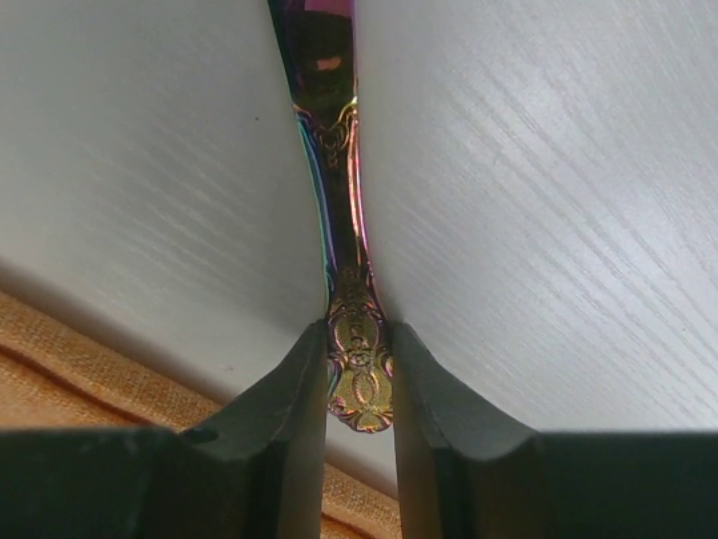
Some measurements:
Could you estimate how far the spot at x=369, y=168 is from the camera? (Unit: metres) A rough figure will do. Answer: 0.12 m
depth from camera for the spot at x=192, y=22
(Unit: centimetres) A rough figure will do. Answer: 10 cm
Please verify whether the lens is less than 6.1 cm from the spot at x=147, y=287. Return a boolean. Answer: false
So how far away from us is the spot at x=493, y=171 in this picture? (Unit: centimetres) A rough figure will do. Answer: 12 cm
